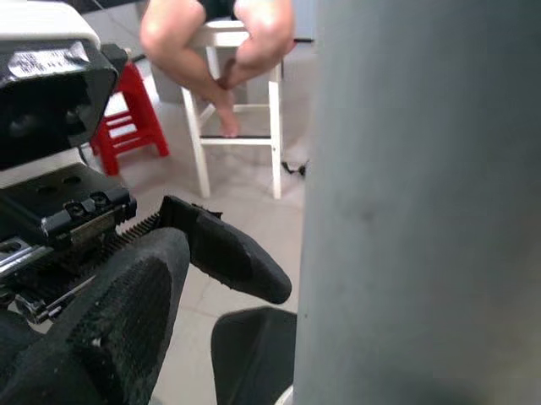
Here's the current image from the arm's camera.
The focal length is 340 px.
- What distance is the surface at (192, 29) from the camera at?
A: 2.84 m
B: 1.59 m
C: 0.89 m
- C: 0.89 m
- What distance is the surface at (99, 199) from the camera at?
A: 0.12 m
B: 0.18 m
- A: 0.12 m
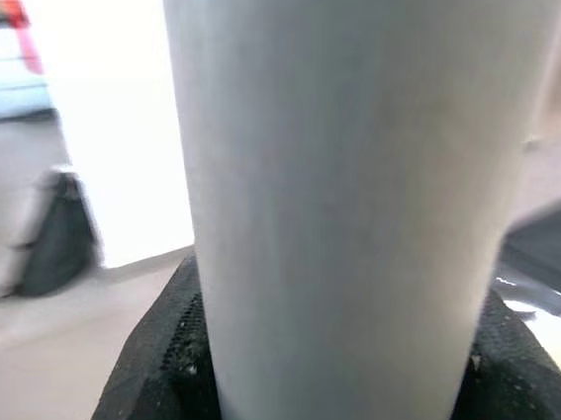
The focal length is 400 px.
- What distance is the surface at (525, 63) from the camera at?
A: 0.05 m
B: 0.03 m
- A: 0.05 m
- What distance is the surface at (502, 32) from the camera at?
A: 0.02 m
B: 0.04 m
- B: 0.04 m
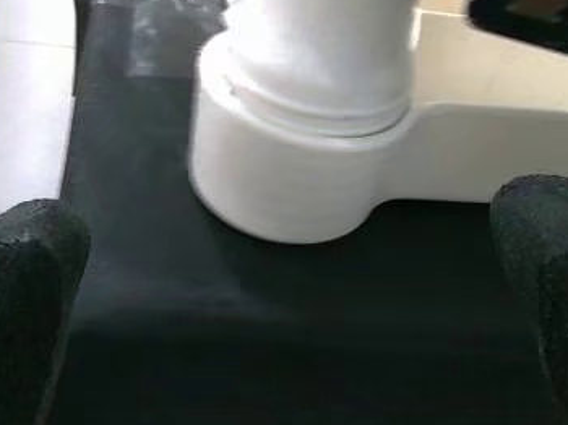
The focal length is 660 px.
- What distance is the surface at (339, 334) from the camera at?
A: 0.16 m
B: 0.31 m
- A: 0.16 m
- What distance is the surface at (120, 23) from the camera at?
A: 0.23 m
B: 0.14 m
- A: 0.23 m
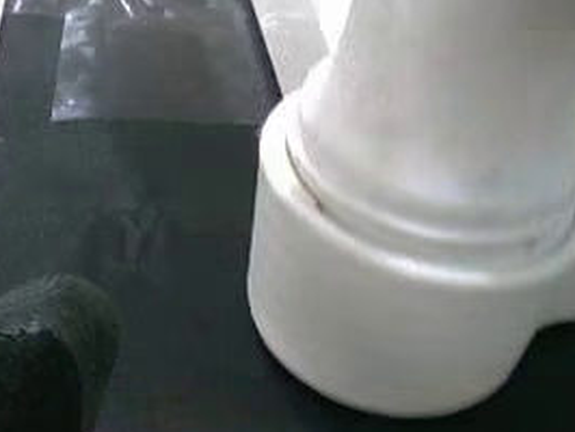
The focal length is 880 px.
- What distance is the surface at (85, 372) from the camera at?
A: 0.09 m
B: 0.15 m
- A: 0.09 m
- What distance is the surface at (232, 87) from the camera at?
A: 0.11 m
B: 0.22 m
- B: 0.22 m
